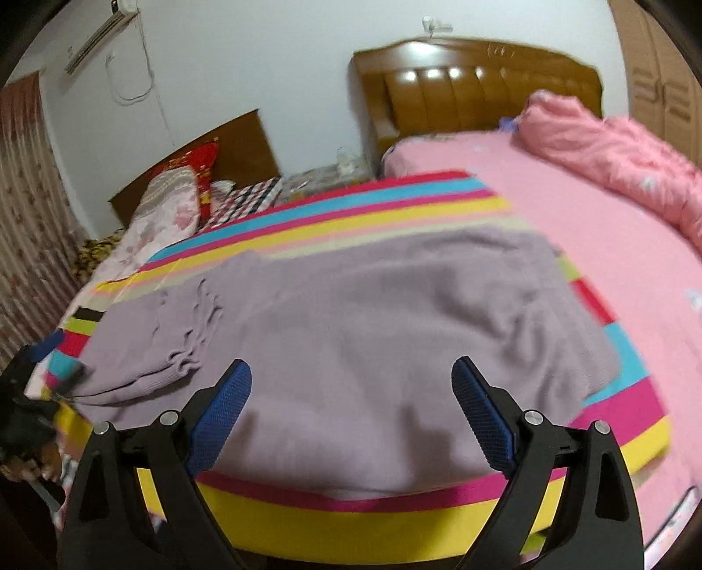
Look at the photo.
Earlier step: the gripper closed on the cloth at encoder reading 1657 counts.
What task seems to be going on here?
A piece of clothing seems to be being folded.
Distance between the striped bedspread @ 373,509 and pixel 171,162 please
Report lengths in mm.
1842
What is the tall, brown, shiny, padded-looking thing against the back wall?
It is the headboard of a bed.
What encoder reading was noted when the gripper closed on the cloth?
1657 counts
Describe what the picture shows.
Two black gripper fingers with blue pads are in front of a surface with colorful stripes in a bedroom, with beds and a curtain behind it.
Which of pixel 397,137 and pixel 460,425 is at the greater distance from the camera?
pixel 397,137
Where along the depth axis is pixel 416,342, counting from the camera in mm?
197
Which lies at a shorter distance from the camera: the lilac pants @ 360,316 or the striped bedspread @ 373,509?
striped bedspread
